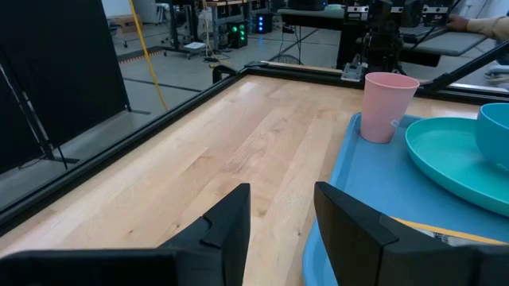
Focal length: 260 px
How far is the bowl seen at (491, 124) laterally from where the fingertips are in mm? Return JSON. Positive means right. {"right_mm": 312}
how much further forward from the fingertips to the bowl seen at (491, 124)
I need it in mm. Return JSON. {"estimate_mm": 243}
